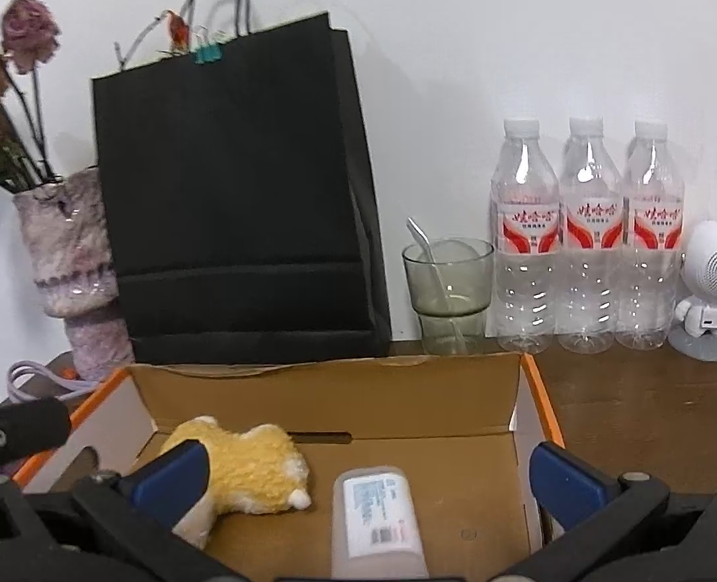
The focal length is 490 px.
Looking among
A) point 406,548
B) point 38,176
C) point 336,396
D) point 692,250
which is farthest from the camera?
point 38,176

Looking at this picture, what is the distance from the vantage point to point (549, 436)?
24.4cm

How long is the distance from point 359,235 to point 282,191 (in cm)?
7.3

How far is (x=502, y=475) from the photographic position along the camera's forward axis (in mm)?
311

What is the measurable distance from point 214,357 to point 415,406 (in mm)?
208

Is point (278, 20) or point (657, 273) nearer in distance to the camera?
point (657, 273)

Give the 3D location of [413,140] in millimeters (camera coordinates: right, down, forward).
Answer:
(53, -149, 468)

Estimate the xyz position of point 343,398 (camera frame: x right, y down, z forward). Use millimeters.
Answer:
(-11, 80, 361)

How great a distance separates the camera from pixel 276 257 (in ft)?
1.35

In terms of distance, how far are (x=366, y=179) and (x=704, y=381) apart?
36.7 cm

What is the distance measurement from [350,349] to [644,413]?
0.26 metres

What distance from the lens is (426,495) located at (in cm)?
30.9

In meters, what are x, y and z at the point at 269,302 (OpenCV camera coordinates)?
(-0.078, 0.010, 0.429)

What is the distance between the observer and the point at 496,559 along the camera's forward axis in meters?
0.25

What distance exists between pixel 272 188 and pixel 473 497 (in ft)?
0.92

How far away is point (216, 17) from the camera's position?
0.45 m

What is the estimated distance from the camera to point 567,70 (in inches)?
16.11

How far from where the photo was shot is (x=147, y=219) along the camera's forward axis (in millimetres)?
427

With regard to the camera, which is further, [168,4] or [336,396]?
[168,4]

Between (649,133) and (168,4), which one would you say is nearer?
(649,133)

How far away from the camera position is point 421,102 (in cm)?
45.2

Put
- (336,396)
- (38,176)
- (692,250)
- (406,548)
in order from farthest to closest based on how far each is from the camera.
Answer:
(38,176) > (692,250) > (336,396) > (406,548)

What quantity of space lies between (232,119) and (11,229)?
479mm
